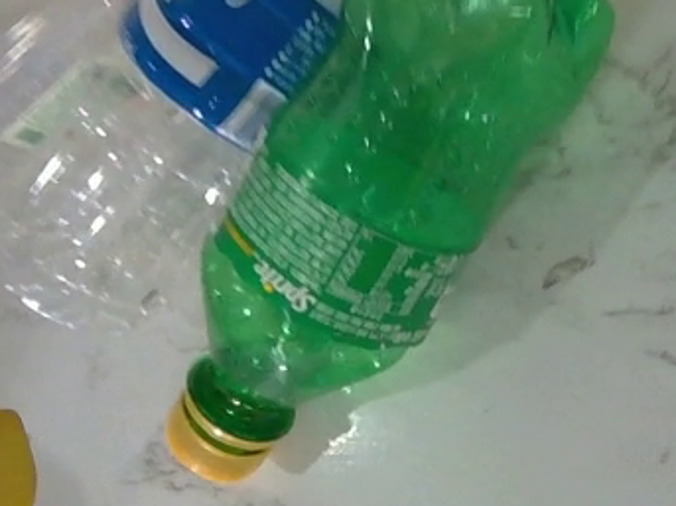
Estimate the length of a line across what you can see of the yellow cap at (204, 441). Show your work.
Real span ~ 2.7 cm
Edge pixels: (168, 421), (256, 470)
Span in the image = sqrt((256 - 168)**2 + (470 - 421)**2) = 101 px
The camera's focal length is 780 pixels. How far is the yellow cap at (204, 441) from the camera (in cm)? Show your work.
Distance from the camera = focal length * real span / span in the image = 780 * 2.7 / 101 = 20.9 cm
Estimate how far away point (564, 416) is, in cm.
19.4
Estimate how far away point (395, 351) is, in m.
0.189
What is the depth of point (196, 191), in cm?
21.2
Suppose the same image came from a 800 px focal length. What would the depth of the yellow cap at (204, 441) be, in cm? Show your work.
Distance from the camera = focal length * real span / span in the image = 800 * 2.7 / 101 = 21.4 cm
